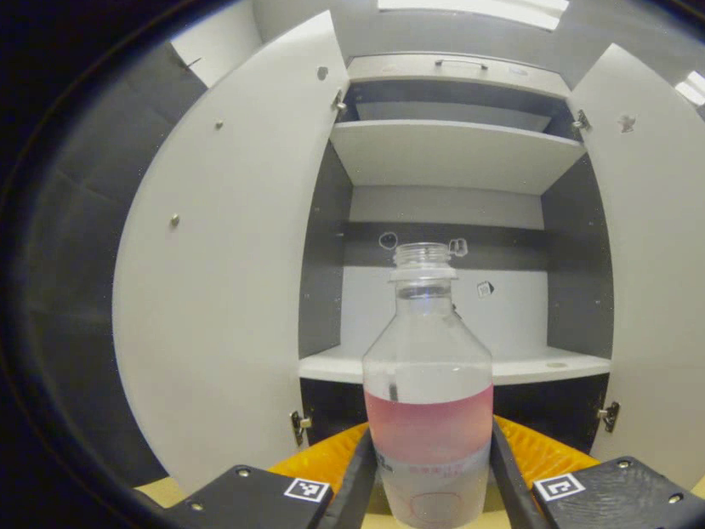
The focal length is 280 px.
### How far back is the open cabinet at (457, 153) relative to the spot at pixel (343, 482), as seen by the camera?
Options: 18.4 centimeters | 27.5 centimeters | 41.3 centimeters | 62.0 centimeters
41.3 centimeters

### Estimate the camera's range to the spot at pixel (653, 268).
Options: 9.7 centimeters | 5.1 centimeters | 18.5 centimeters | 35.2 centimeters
18.5 centimeters

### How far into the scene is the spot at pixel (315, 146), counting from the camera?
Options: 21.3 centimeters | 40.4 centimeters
40.4 centimeters

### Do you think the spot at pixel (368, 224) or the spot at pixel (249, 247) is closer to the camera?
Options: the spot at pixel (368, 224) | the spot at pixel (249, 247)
the spot at pixel (249, 247)

